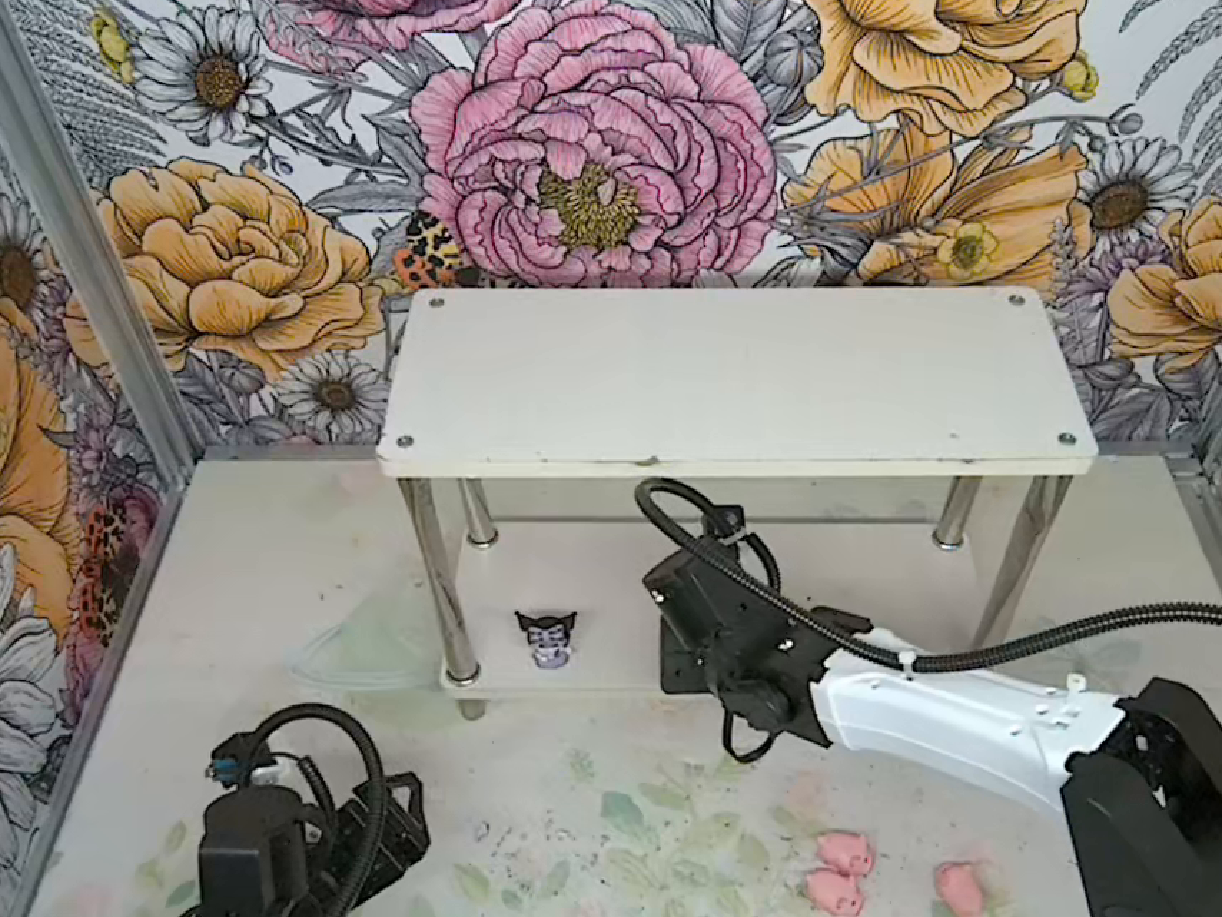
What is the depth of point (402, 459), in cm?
74.8
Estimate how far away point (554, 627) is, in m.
0.93
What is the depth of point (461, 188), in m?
1.01
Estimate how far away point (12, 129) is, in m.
0.92
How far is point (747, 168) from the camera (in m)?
1.01
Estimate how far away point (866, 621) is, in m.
0.68
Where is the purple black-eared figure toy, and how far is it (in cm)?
(550, 638), 92.7 cm
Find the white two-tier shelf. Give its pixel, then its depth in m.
(478, 391), 0.796 m
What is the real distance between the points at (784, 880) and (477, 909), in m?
0.26
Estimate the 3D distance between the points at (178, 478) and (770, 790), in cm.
76.2
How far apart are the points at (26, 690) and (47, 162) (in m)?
0.46
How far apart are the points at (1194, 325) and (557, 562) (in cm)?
71.8
